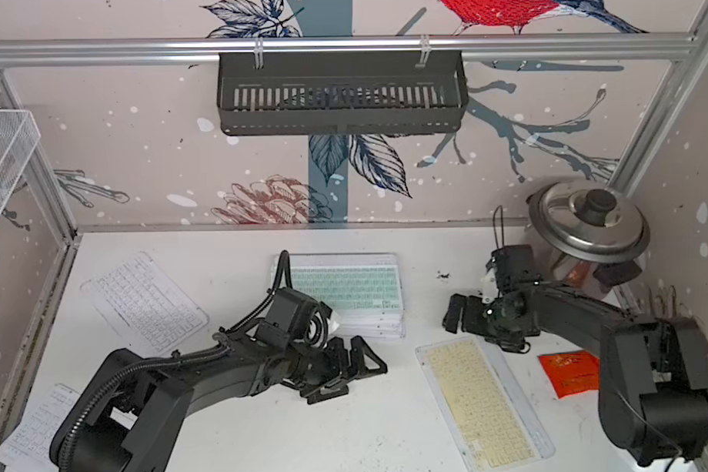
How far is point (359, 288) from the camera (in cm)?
108.1
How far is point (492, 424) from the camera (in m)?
0.935
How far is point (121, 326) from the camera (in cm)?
107.0
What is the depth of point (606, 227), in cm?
99.6
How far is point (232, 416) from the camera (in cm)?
94.8
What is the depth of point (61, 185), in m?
1.195
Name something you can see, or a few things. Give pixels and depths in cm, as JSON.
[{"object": "black hanging wire basket", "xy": [309, 100], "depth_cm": 106.7}, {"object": "steel rice cooker", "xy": [584, 225], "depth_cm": 96.6}]
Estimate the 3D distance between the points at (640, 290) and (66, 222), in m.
1.219
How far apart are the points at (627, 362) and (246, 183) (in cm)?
83.1
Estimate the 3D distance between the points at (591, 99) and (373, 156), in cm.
41.8
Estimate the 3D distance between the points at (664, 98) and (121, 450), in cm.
106.7
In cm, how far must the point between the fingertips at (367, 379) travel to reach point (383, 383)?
9.1
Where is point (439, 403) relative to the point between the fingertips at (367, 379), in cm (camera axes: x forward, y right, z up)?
5.9, 13.0, -5.4
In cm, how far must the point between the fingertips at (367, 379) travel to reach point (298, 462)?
17.4
